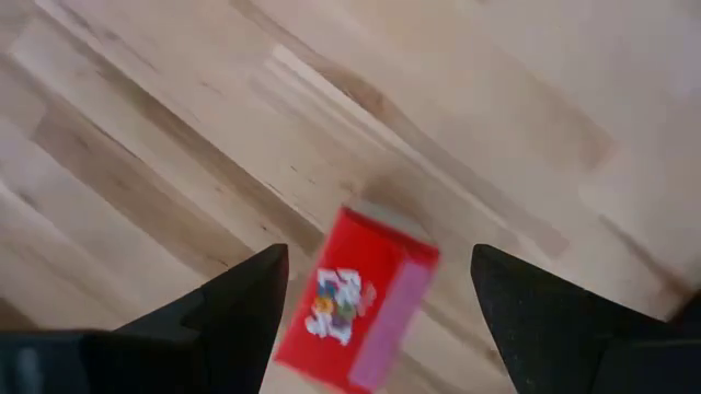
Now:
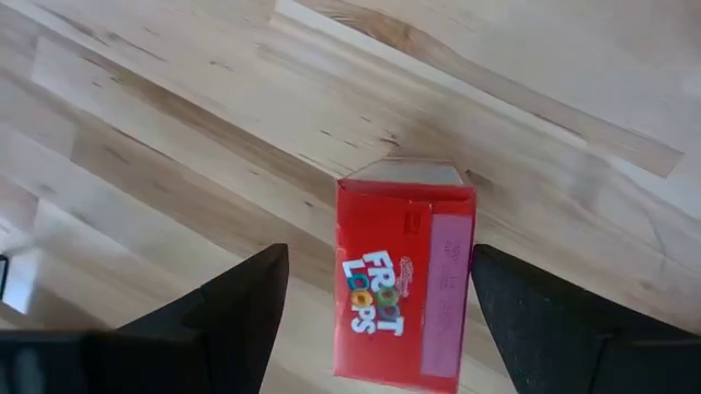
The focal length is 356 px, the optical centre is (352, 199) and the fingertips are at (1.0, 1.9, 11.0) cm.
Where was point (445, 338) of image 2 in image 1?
[376, 358]
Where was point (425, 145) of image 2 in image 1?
[378, 197]
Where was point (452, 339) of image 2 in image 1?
[381, 360]
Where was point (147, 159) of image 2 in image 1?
[115, 155]
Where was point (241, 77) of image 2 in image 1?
[228, 102]
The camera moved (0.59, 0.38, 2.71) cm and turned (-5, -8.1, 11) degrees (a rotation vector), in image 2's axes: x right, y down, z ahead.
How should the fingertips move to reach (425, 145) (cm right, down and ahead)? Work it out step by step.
In image 1: (378, 197)
Lens distortion: small
With the camera's turn undone = (378, 197) rotated by (5, 8.1, -11) degrees = (426, 156)
Shift in y = 156 - 145 = 11 px
Pixels from centre = 156 - 199 = -43 px
Depth = (focal length × move down - pixels from centre × move ahead) / shift = (356 × 0.38 - (-43) × 2.71) / 11 = (135.28 - (-116.53)) / 11 = 251.81 / 11 = 22.9 cm
Right of the camera = (x - centre x) × depth / focal length = (425 - 352) × 22.9 / 356 = 4.7 cm
Down from the camera = (y - centre y) × depth / focal length = (145 - 199) × 22.9 / 356 = -3.5 cm
Offset = (right, down, depth) - fingertips = (4.7, -3.5, 22.9) - (1.0, 1.9, 11.0) = (3.7, -5.4, 11.9) cm
Between the fingers? no
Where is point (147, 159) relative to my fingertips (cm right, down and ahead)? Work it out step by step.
In image 1: (115, 155)
Lens distortion: small
With the camera's turn undone = (115, 155) rotated by (5, 8.1, -11) degrees = (173, 166)
Shift in x = 173 - 147 = 26 px
Pixels from centre = 173 - 352 = -179 px
Depth = (focal length × move right - pixels from centre × move ahead) / shift = (356 × 0.59 - (-179) × 2.71) / 26 = (210.04 - (-485.09)) / 26 = 695.13 / 26 = 26.7 cm
Right of the camera ≈ -15.6 cm
Down from the camera ≈ -3.1 cm
Offset = (right, down, depth) - fingertips = (-15.6, -3.1, 26.7) - (1.0, 1.9, 11.0) = (-16.6, -5.0, 15.7) cm
Between the fingers? no
